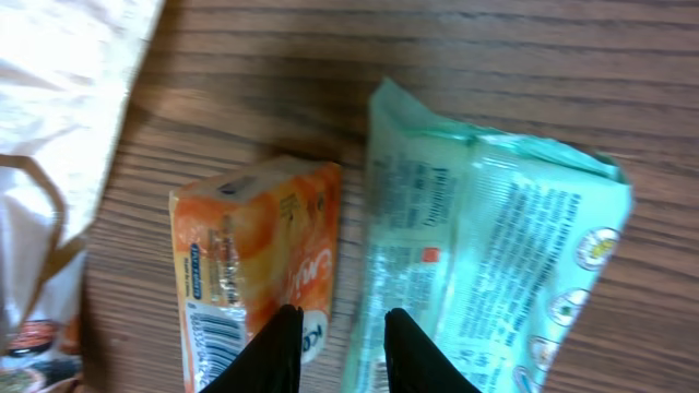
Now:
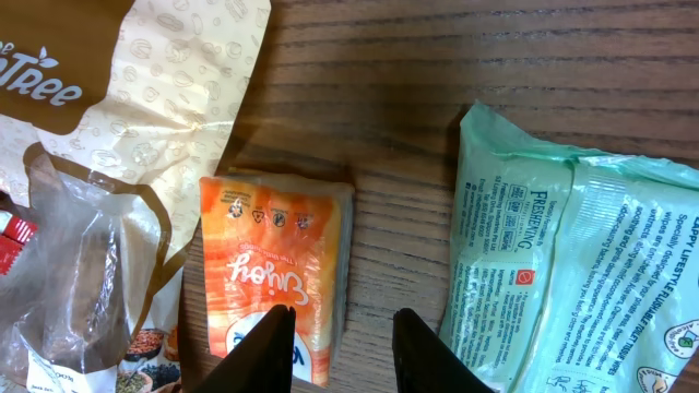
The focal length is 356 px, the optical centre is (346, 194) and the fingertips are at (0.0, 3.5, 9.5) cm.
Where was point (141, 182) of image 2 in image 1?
[20, 153]
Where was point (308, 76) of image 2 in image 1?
[219, 46]
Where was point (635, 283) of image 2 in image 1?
[525, 257]
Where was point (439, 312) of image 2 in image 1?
[356, 293]
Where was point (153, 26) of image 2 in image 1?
out of view
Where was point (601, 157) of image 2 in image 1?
[496, 136]
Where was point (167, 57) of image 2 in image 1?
[48, 9]
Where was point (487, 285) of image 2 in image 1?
[395, 263]
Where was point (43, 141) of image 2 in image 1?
out of view
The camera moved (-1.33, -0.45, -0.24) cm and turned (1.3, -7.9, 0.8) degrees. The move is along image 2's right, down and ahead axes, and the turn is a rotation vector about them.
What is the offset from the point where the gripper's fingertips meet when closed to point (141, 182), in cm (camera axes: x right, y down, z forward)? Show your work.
Match in image 1: (20, 153)
Lens distortion: small
With the camera's turn undone = (20, 153) rotated by (-1.3, 7.9, -0.8) degrees = (101, 169)
Parallax in x = 101 - 141 = -40 px
Pixels from centre = 101 - 346 = -245 px
Depth = (focal length * move right - pixels from centre * move ahead) / parallax = (356 * (-1.33) - (-245) * (-0.24)) / (-40) = (-473.48 - 58.8) / (-40) = -532.28 / (-40) = 13.3 cm
Right of the camera = (x - centre x) * depth / focal length = (141 - 346) * 13.3 / 356 = -7.7 cm
Down from the camera = (y - centre y) * depth / focal length = (182 - 194) * 13.3 / 356 = -0.4 cm
Offset = (right, down, depth) - fingertips = (-7.7, -0.4, 13.3) - (0.0, 3.5, 9.5) = (-7.7, -3.9, 3.8) cm
Would the fingertips close on that exact spot? no
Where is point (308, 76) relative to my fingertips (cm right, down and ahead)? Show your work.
Match in image 1: (219, 46)
Lens distortion: small
With the camera's turn undone = (219, 46) rotated by (-1.3, 7.9, -0.8) degrees = (271, 62)
Parallax in x = 271 - 308 = -37 px
Pixels from centre = 271 - 346 = -75 px
Depth = (focal length * move right - pixels from centre * move ahead) / parallax = (356 * (-1.33) - (-75) * (-0.24)) / (-37) = (-473.48 - 18) / (-37) = -491.48 / (-37) = 13.3 cm
Right of the camera = (x - centre x) * depth / focal length = (308 - 346) * 13.3 / 356 = -1.4 cm
Down from the camera = (y - centre y) * depth / focal length = (76 - 194) * 13.3 / 356 = -4.4 cm
Offset = (right, down, depth) - fingertips = (-1.4, -4.4, 13.3) - (0.0, 3.5, 9.5) = (-1.4, -7.9, 3.8) cm
Would the fingertips close on that exact spot? no
